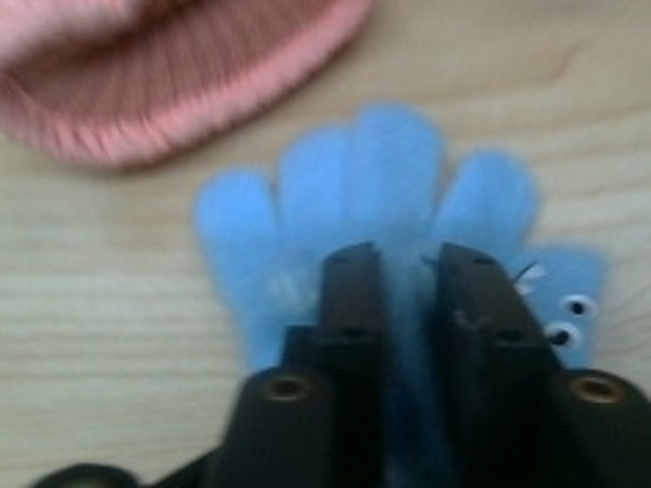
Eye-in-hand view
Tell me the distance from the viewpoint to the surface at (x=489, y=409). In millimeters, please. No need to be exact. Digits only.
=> 70
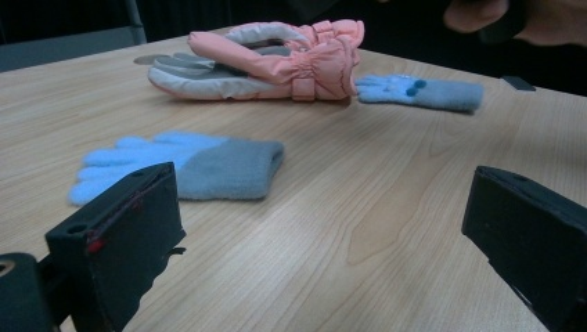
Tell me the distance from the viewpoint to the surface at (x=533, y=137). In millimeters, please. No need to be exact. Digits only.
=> 264
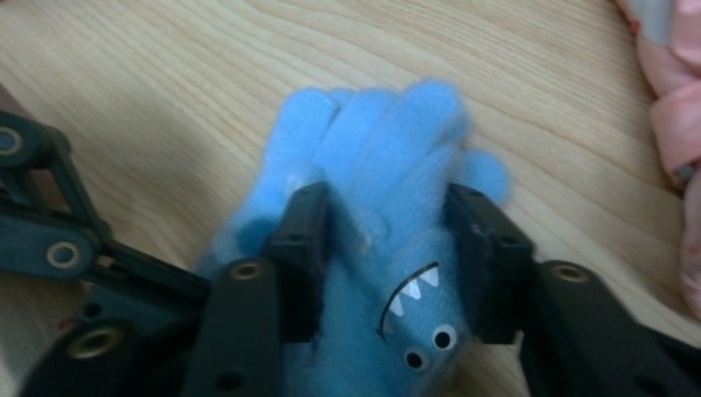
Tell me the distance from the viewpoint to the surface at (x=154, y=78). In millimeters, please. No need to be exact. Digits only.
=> 153
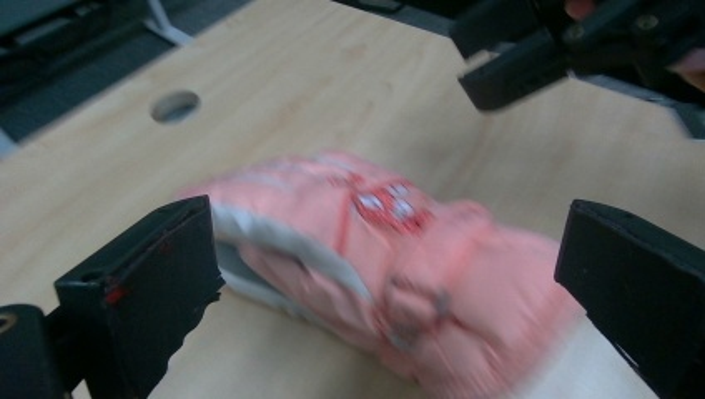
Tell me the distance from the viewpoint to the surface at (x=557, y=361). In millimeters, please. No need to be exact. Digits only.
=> 211
